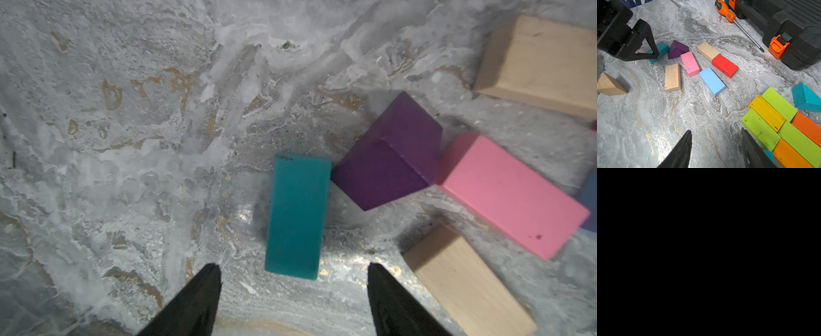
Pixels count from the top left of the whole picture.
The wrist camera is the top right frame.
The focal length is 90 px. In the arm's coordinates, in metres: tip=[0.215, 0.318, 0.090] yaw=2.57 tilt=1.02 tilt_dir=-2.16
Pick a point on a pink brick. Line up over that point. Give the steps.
Pink brick: at (690, 63)
Spot straight below the gripper: (716, 139)
Gap right in the picture ~ -0.065 m
Gap up in the picture ~ 0.144 m
Picture right, in the arm's axes = (cos(yaw), sin(yaw)) = (cos(2.57), sin(2.57)) = (-0.841, 0.541)
Picture up, in the arm's axes = (-sin(yaw), cos(yaw)) = (-0.541, -0.841)
Move = gap right * picture right + gap up * picture up = -0.065 * (-0.841, 0.541) + 0.144 * (-0.541, -0.841) = (-0.023, -0.156) m
Target = tip + move = (0.215, 0.318) + (-0.023, -0.156) = (0.192, 0.162) m
Length of the move = sqrt((-0.023)**2 + (-0.156)**2) = 0.158 m
Lined up already (within 0.02 m)? 0.158 >= 0.02, so no
